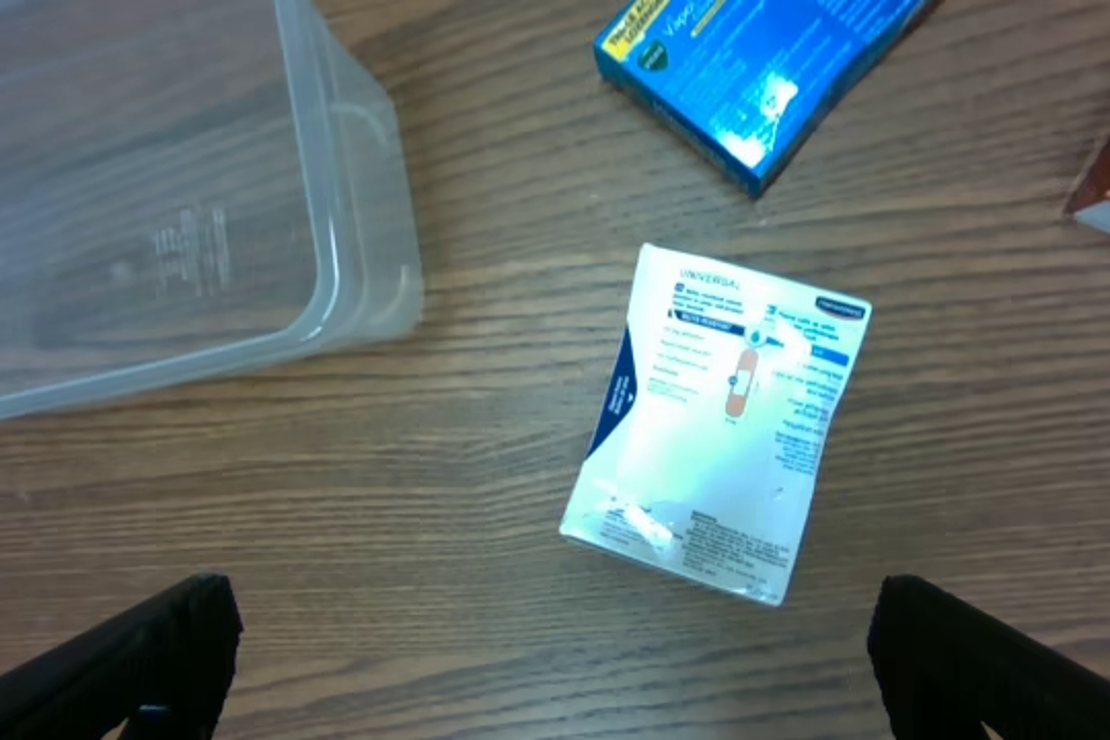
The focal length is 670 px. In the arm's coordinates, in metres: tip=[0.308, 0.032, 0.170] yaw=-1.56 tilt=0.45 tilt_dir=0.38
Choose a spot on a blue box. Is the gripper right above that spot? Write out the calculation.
Blue box: pixel (741, 68)
Where the gripper would land: (614, 462)
Error right in the picture ≈ 0.042 m
Error up in the picture ≈ 0.139 m
Picture right, in the arm's axes = (cos(yaw), sin(yaw)) = (cos(-1.56), sin(-1.56)) = (0.011, -1.000)
Picture up, in the arm's axes = (-sin(yaw), cos(yaw)) = (1.000, 0.011)
Move = error right × picture right + error up × picture up = 0.042 × (0.011, -1.000) + 0.139 × (1.000, 0.011) = (0.139, -0.040) m
New position = tip + move = (0.308, 0.032) + (0.139, -0.040) = (0.447, -0.008) m
Length of the move = √(0.139² + (-0.040)²) = 0.145 m
Lined up (within 0.02 m)? 0.145 ≥ 0.02, so no
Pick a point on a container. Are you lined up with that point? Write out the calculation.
Container: pixel (155, 237)
Where the gripper would land: (614, 462)
Error right in the picture ≈ -0.222 m
Error up in the picture ≈ 0.092 m
Picture right, in the arm's axes = (cos(yaw), sin(yaw)) = (cos(-1.56), sin(-1.56)) = (0.011, -1.000)
Picture up, in the arm's axes = (-sin(yaw), cos(yaw)) = (1.000, 0.011)
Move = error right × picture right + error up × picture up = -0.222 × (0.011, -1.000) + 0.092 × (1.000, 0.011) = (0.090, 0.223) m
New position = tip + move = (0.308, 0.032) + (0.090, 0.223) = (0.398, 0.255) m
Length of the move = √(0.090² + 0.223²) = 0.240 m
Lined up (within 0.02 m)? 0.240 ≥ 0.02, so no
